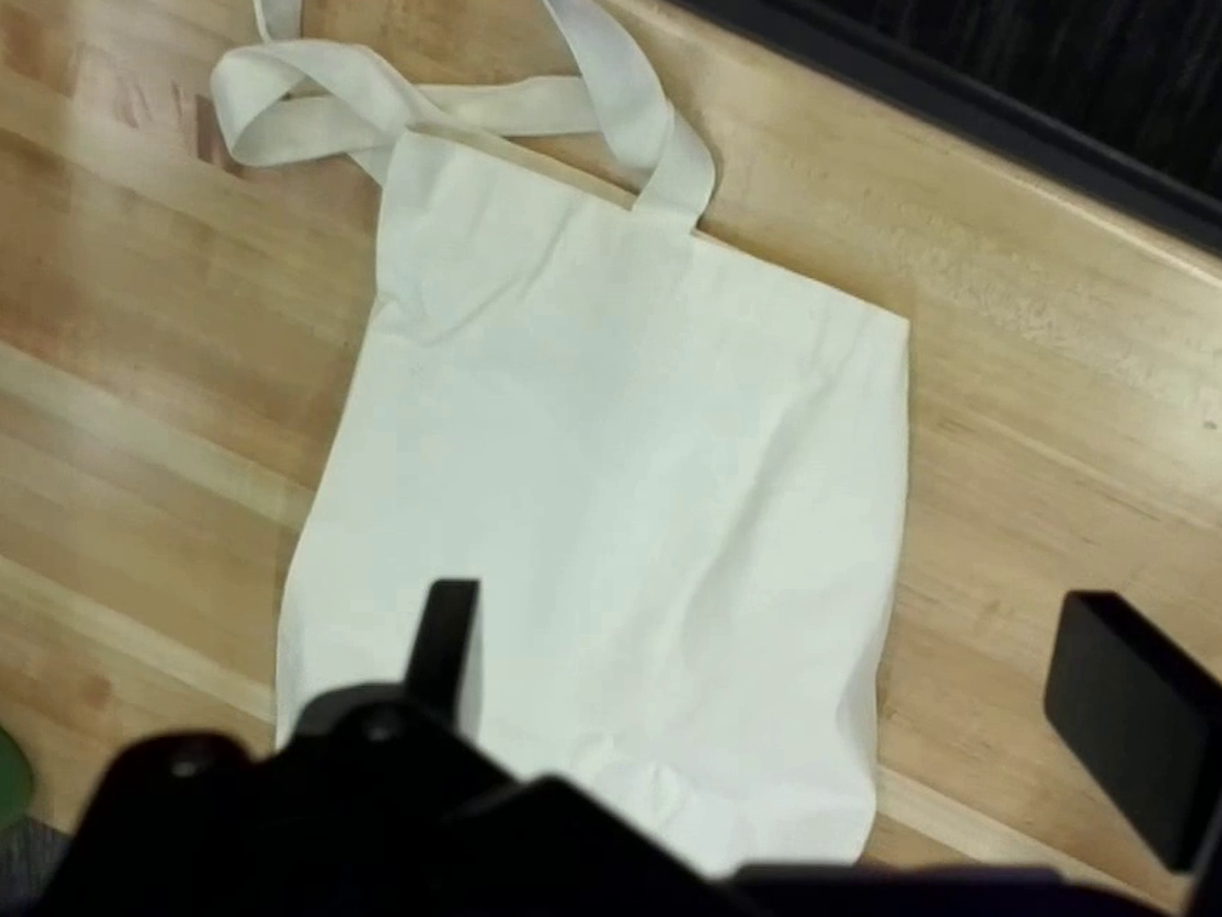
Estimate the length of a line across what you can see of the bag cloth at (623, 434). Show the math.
Physical span ≈ 23.1 cm
Opposite edges: (337, 434), (906, 434)
Span in the image = 906 − 337 = 569 px
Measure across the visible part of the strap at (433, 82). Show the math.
Physical span ≈ 17.9 cm
Opposite edges: (227, 53), (683, 118)
Span in the image = √((683 − 227)² + (118 − 53)²) = 461 px
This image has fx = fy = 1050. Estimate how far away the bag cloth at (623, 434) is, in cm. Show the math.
Distance = focal length × physical span / span in the image = 1050 × 23.1 / 569 = 42.6 cm
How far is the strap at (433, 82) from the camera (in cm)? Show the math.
Distance = focal length × physical span / span in the image = 1050 × 17.9 / 461 = 40.8 cm
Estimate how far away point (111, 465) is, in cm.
52.6
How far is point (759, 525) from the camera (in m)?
0.407
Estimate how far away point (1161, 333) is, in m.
0.391
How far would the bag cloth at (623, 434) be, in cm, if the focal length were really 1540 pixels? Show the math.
Distance = focal length × physical span / span in the image = 1540 × 23.1 / 569 = 62.5 cm
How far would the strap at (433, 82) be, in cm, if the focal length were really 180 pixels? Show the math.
Distance = focal length × physical span / span in the image = 180 × 17.9 / 461 = 7.0 cm
